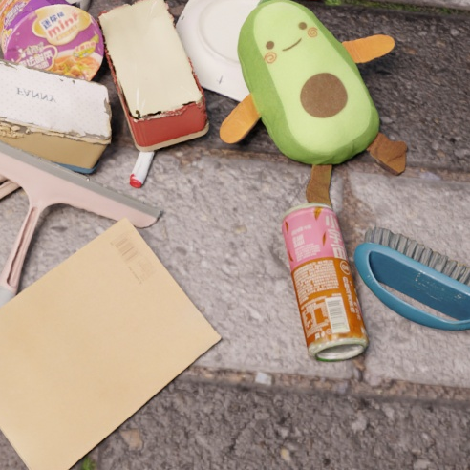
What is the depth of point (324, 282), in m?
0.83
